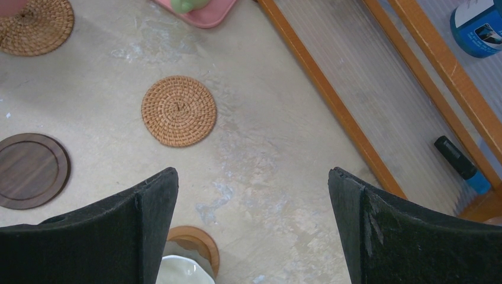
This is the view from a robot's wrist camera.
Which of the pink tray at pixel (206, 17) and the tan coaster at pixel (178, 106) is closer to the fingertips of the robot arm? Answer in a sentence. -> The answer is the tan coaster.
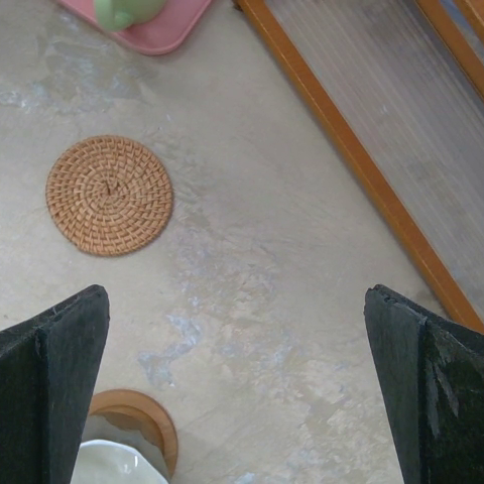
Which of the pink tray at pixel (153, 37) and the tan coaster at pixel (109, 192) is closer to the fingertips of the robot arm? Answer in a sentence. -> The answer is the tan coaster.
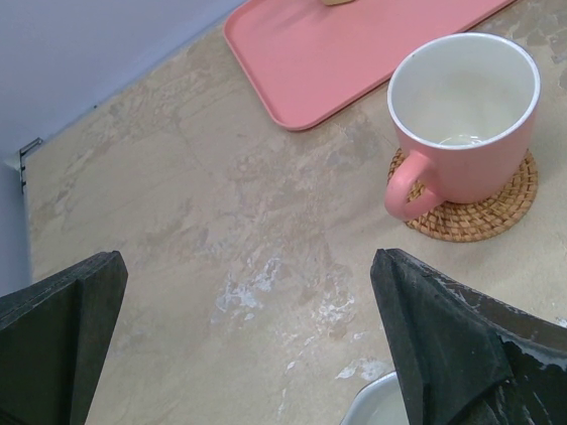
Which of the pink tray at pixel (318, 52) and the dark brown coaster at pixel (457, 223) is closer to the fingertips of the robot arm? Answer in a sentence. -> The answer is the dark brown coaster.
